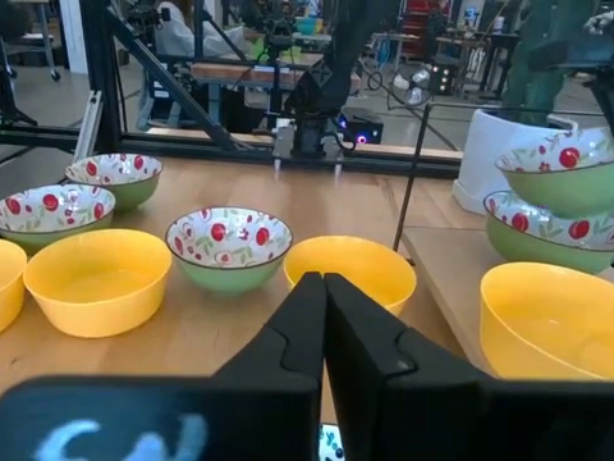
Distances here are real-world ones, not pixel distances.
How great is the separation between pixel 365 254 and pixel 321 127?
0.355 meters

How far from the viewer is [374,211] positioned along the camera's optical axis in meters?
0.617

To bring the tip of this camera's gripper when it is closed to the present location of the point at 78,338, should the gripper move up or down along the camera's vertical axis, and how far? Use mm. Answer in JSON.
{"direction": "down", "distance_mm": 74}

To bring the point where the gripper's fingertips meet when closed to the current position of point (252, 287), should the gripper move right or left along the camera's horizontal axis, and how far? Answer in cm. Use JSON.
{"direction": "left", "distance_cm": 5.6}

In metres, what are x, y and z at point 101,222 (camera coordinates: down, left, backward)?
(-0.009, 0.219, -0.423)

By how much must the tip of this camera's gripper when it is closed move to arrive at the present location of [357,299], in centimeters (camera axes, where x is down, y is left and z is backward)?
(-0.3, -0.7, 2.2)

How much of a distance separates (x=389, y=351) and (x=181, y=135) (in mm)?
779

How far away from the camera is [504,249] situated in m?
0.421

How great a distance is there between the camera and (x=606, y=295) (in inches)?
12.83

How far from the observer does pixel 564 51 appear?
36.0 centimetres

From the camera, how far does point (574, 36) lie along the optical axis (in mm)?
354

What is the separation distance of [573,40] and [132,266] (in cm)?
44.9

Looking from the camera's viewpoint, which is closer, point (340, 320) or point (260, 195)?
point (340, 320)

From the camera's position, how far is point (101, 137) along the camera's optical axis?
0.702 meters

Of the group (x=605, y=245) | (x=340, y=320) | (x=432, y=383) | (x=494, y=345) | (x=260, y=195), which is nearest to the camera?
(x=432, y=383)

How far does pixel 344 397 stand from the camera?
0.273 feet

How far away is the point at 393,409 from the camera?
5.8 cm

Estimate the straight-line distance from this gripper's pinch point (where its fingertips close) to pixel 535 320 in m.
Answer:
0.305

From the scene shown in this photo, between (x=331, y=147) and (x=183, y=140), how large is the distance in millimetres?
275

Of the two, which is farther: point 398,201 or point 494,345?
point 398,201

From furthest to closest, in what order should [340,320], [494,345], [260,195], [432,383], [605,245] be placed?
[260,195], [605,245], [494,345], [340,320], [432,383]

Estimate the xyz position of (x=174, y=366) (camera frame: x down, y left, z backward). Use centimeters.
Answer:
(10.9, 10.6, -32.2)

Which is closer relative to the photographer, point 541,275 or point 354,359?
point 354,359

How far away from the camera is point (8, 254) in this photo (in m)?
0.360

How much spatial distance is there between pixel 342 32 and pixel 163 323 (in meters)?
0.495

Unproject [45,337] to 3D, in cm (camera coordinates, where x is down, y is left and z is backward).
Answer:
(9.0, 22.1, -33.1)

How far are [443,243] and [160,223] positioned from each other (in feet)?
1.136
